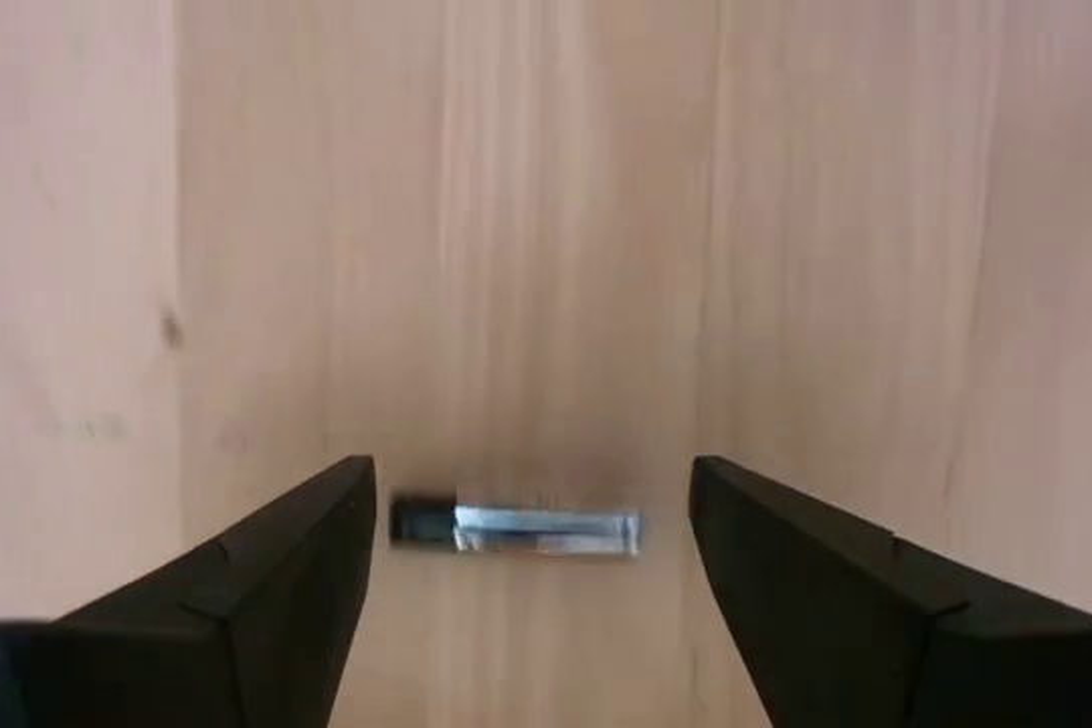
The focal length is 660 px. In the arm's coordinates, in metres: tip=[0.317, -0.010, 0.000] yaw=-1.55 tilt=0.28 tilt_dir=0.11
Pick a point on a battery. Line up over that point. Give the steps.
Battery: at (516, 528)
Where the gripper would land: (546, 473)
Error right in the picture ≈ -0.005 m
Error up in the picture ≈ -0.010 m
Picture right, in the arm's axes = (cos(yaw), sin(yaw)) = (cos(-1.55), sin(-1.55)) = (0.021, -1.000)
Picture up, in the arm's axes = (-sin(yaw), cos(yaw)) = (1.000, 0.021)
Move = error right * picture right + error up * picture up = -0.005 * (0.021, -1.000) + (-0.010) * (1.000, 0.021) = (-0.010, 0.005) m
New position = tip + move = (0.317, -0.010) + (-0.010, 0.005) = (0.307, -0.005) m
Distance to move = sqrt((-0.010)^2 + 0.005^2) = 0.011 m
Lined up before moving (within 0.02 m)? 0.011 < 0.02, so yes
